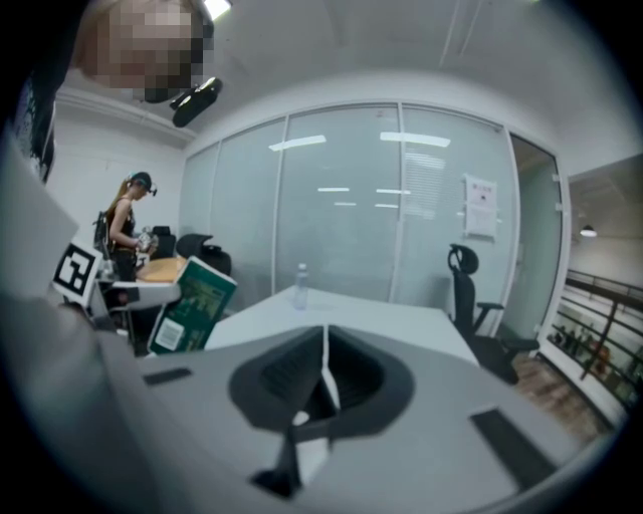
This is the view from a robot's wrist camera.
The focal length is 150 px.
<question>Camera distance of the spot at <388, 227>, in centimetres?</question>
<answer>Looks like 108.4 centimetres.</answer>
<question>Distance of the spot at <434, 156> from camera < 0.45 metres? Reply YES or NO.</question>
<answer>NO</answer>
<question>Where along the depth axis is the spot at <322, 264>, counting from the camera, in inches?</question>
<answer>I'd say 50.3 inches.</answer>
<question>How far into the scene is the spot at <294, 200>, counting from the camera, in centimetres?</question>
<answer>About 130.6 centimetres.</answer>
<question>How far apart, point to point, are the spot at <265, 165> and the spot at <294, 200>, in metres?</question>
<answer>Approximately 0.560 metres.</answer>
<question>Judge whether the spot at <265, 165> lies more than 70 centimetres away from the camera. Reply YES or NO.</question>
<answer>YES</answer>
